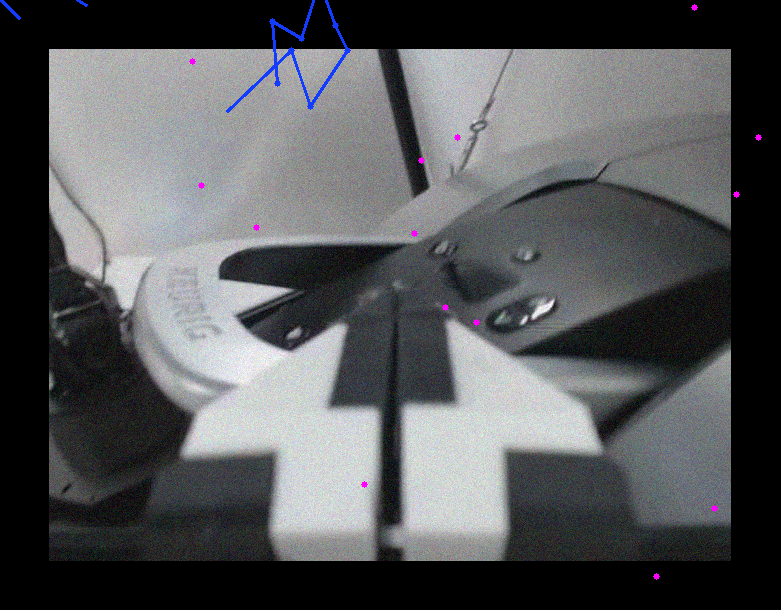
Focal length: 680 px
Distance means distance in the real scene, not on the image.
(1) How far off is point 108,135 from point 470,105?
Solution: 494 mm.
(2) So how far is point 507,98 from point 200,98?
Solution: 401 mm.
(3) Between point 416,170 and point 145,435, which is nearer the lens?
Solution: Point 145,435.
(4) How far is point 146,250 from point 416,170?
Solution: 432 mm.
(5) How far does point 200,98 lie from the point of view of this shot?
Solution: 810 mm.
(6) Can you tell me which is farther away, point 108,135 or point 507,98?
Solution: Point 108,135.
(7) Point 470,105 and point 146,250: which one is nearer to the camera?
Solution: Point 470,105.
